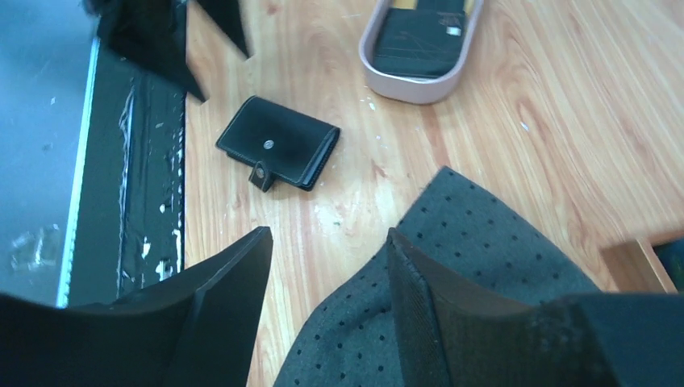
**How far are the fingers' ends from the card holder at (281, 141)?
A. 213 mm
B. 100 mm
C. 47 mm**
A

